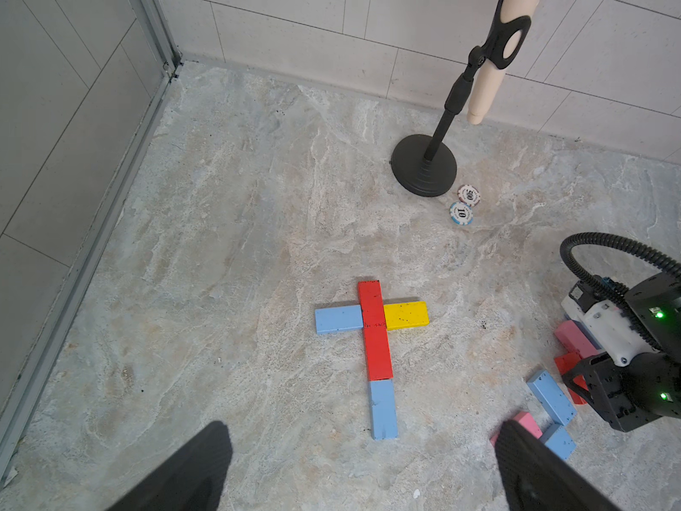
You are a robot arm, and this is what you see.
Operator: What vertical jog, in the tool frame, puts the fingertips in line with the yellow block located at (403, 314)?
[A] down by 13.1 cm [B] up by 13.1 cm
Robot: A
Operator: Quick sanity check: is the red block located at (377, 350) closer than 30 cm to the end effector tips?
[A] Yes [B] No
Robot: A
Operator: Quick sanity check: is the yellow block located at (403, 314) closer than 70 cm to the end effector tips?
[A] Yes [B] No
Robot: A
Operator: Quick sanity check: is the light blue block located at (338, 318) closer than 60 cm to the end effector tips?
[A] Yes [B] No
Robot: A
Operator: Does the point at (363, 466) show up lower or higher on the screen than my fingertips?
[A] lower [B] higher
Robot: A
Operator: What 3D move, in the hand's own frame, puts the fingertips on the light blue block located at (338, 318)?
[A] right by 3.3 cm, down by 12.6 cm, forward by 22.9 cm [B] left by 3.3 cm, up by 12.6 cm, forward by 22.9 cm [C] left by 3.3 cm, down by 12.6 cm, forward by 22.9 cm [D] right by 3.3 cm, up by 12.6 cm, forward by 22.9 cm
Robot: C
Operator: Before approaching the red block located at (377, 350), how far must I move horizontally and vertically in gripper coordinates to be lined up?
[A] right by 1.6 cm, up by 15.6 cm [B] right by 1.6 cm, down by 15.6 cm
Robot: B
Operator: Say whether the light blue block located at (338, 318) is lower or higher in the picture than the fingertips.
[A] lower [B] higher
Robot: B
